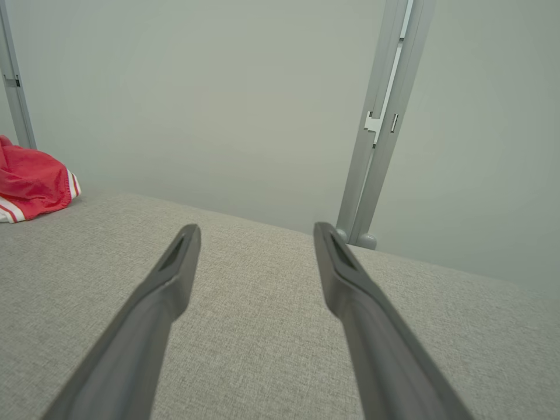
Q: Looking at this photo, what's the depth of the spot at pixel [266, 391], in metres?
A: approx. 0.179 metres
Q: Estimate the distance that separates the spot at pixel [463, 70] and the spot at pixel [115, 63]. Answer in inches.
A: approx. 29.3 inches
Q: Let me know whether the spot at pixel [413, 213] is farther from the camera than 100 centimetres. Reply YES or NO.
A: NO
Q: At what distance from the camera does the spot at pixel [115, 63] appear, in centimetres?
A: approx. 65.9 centimetres
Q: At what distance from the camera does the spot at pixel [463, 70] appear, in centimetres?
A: approx. 52.4 centimetres
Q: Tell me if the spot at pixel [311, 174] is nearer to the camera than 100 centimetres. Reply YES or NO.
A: YES
